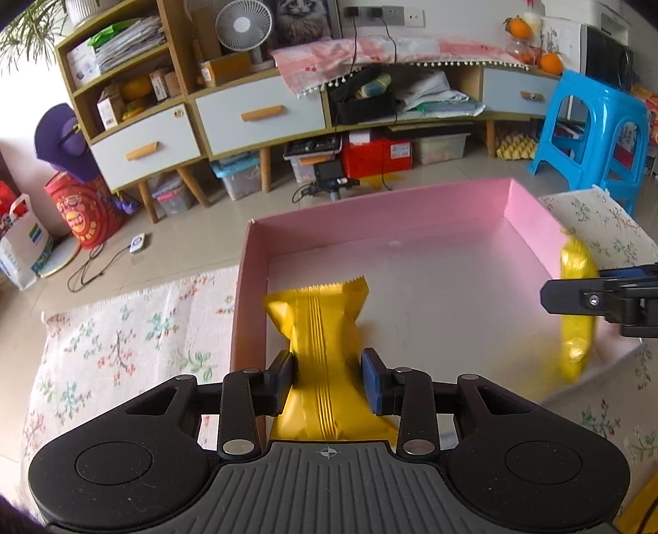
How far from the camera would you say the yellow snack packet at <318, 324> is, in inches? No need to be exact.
6 in

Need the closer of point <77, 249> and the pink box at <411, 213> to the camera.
the pink box at <411, 213>

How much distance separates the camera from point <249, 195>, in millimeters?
1024 mm

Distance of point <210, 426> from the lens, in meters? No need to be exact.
0.18 m

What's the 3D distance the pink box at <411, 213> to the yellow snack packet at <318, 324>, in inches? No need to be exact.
6 in

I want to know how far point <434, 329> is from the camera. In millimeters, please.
206 mm

